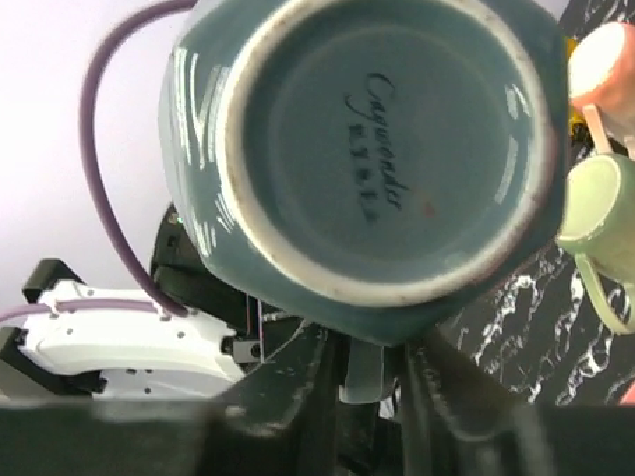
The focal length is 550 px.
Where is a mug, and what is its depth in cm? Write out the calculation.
Position in the image: (364, 106)
Edge pixels: (180, 35), (559, 225)
Size in pixels = sqrt((559 - 180)^2 + (225 - 35)^2) = 424 px
Actual size: about 6.6 cm
Distance from the camera = focal length * actual size / size in pixels = 550 * 6.6 / 424 = 8.6 cm
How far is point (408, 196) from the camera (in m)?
0.082
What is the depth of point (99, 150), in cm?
70.4
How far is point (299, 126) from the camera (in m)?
0.079
